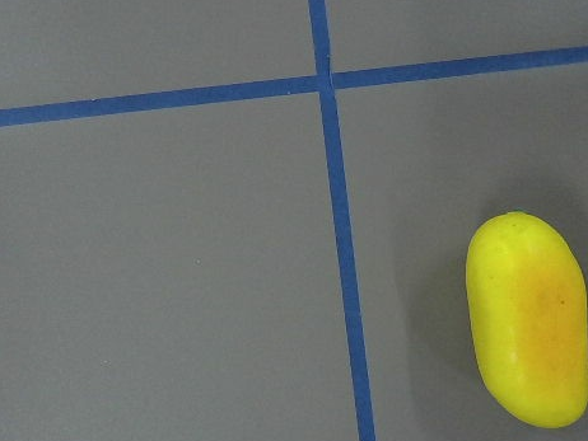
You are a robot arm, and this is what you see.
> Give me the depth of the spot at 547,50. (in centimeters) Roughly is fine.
37 cm
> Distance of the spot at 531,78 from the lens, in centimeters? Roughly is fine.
37 cm
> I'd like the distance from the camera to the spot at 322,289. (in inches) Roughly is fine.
15 in
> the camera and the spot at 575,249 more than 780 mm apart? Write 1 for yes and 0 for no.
0
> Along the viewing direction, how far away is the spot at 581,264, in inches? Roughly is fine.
14 in
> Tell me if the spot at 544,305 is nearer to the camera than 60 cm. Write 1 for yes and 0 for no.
1
